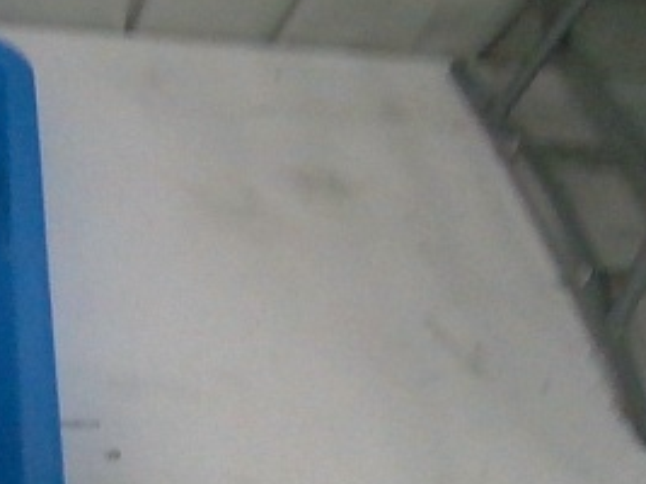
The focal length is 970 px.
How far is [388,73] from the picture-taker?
0.613 meters

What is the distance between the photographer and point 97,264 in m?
0.428

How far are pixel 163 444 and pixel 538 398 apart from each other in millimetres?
178

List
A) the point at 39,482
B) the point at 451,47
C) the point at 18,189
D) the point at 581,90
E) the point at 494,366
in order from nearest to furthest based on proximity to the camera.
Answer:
the point at 39,482, the point at 18,189, the point at 494,366, the point at 581,90, the point at 451,47

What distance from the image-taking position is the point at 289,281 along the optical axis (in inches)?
17.98

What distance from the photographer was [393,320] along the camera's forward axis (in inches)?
18.05

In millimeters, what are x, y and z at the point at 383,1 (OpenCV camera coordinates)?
(32, -135, 582)

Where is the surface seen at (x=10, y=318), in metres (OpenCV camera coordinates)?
(-0.119, 0.029, 0.356)

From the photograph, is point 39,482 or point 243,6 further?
point 243,6

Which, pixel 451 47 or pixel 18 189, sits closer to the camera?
pixel 18 189

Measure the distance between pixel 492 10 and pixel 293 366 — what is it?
28.8 cm

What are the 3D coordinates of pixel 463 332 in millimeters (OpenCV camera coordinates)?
(64, 43, 467)

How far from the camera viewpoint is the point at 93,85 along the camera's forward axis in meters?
0.521

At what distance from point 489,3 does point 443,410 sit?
0.278m

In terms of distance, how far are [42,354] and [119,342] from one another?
5.9 cm

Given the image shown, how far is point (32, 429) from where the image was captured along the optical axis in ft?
1.046

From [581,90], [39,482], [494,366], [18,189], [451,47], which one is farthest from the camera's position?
[451,47]

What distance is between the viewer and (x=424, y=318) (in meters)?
0.466

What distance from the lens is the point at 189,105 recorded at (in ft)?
1.748

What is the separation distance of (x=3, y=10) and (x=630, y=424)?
380 mm

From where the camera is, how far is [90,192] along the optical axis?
0.461 metres

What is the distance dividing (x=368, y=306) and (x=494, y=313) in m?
0.064
